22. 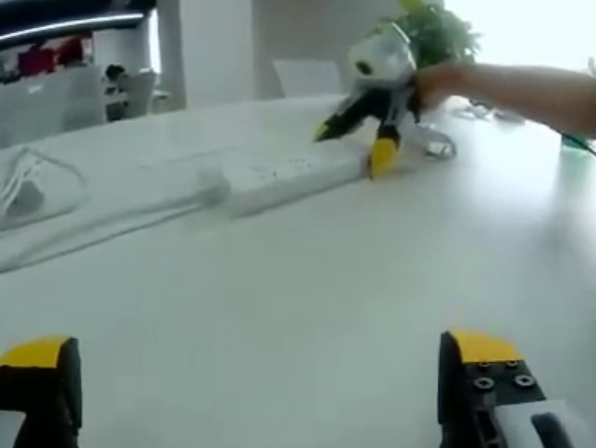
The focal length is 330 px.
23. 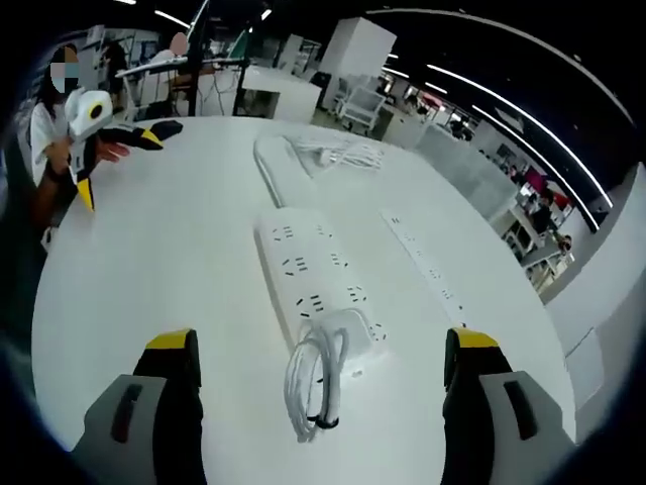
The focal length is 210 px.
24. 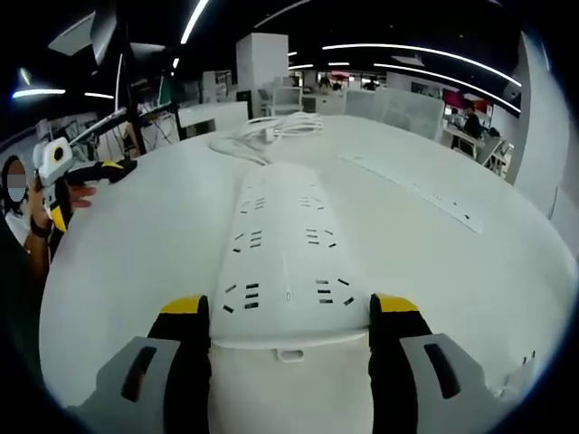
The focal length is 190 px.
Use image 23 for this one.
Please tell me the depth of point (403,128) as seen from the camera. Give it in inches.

About 95.6 in.

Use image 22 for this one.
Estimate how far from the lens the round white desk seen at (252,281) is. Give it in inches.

About 7.4 in.

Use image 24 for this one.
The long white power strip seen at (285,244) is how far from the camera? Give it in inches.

About 5.2 in.

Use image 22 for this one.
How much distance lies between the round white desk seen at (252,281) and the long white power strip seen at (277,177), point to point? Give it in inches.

About 5.3 in.

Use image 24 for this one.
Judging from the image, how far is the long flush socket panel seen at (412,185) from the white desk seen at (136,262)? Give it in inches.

About 15.0 in.

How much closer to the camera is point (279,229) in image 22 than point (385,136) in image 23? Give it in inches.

96.2 in.

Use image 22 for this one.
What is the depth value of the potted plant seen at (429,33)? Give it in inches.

About 29.1 in.

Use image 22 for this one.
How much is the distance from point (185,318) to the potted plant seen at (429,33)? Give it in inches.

About 35.6 in.

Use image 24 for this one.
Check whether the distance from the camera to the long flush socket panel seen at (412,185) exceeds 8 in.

Yes.

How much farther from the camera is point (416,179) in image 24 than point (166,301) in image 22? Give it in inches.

4.3 in.

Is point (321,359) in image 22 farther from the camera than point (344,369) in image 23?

No.

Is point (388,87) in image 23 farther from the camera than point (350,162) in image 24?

Yes.

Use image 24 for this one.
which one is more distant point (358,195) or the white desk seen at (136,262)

Point (358,195).

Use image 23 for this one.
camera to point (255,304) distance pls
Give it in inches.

About 7.8 in.

